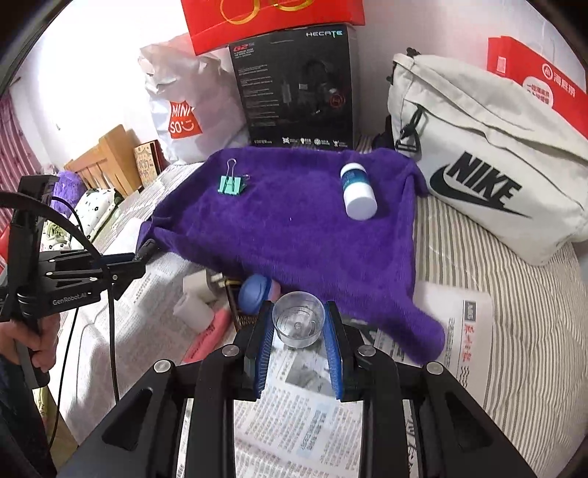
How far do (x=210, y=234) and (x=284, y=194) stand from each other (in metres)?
0.115

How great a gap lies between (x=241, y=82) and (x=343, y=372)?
0.449 meters

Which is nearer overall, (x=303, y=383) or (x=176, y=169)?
(x=303, y=383)

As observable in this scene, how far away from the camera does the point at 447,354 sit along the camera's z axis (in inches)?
5.80

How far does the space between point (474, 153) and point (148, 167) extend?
96.3 centimetres

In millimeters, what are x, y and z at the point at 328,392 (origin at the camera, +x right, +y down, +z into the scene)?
(23, 111, 151)

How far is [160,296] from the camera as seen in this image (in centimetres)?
23.1

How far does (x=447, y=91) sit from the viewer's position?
0.178 metres

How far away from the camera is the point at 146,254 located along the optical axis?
20.3 cm

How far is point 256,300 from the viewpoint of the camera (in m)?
0.177

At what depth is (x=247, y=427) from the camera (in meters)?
0.134

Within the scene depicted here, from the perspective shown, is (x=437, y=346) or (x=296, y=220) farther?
(x=296, y=220)

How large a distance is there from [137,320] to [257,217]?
200 mm

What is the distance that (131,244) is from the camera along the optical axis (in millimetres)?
298

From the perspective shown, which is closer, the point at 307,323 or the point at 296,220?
the point at 307,323

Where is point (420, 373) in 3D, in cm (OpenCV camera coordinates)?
(4.4, 4.4, 6.4)

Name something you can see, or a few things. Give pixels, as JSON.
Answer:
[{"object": "clear cap", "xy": [298, 320]}]

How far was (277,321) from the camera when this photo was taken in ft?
0.405
